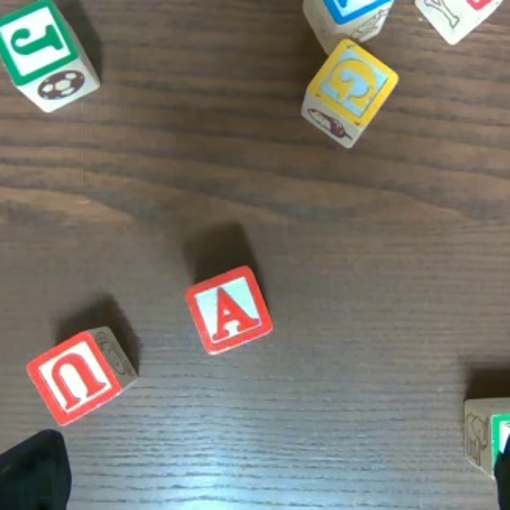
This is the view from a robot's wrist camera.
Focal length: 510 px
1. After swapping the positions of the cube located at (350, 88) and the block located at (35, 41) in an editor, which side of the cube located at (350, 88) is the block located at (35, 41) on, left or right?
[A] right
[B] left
A
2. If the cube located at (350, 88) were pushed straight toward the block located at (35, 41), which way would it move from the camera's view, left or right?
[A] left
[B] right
A
